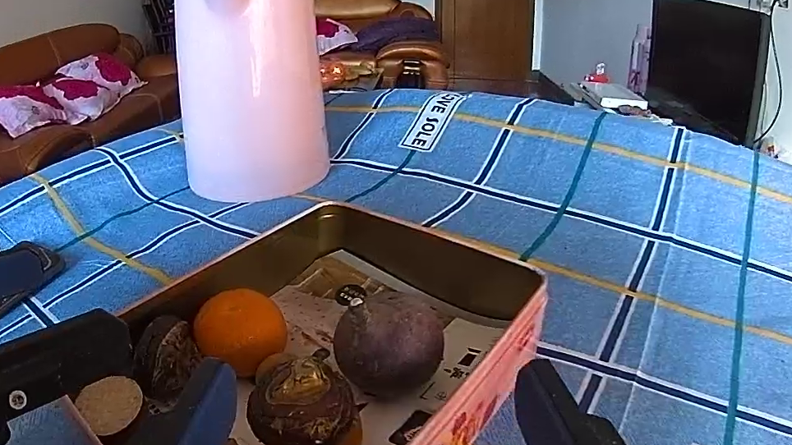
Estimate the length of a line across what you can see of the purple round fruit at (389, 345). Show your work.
Actual size ≈ 4.6 cm
Endpoints: (366, 298), (413, 391)
Size in the image = √((413 - 366)² + (391 - 298)²) = 104 px
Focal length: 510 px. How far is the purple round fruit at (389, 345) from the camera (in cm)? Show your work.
Depth = focal length · actual size / size in the image = 510 · 4.6 / 104 = 22.6 cm
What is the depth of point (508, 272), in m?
0.252
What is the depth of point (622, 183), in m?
0.383
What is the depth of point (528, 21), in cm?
404.1
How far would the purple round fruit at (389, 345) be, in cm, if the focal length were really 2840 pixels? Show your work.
Depth = focal length · actual size / size in the image = 2840 · 4.6 / 104 = 125.6 cm
